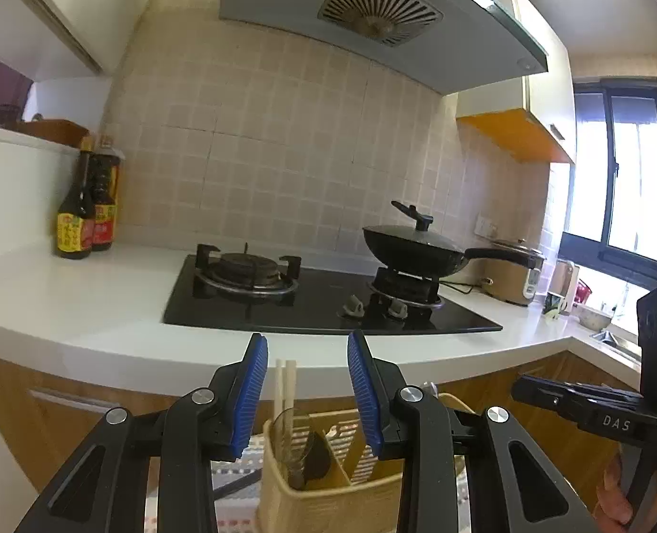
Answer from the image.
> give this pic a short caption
gripper reaching into a tiled kitchen
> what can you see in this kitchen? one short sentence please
there's a gas hob with a wok on it, two sauce bottles, a rice cooker, a utensil caddy, a range hood and a window.
> How far off is the dark spoon near (316, 453) from the beige perforated utensil caddy near (333, 510)? (in meters)
0.049 m
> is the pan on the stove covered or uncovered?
covered with a lid
> Find the depth of the lidded wok near (418, 244). (in meters)
0.628 m
> I'm trying to figure out if the rice cooker near (511, 277) or pixel (398, 65) is closer to the camera. Which?
pixel (398, 65)
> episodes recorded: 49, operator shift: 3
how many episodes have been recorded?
49 episodes have been recorded.
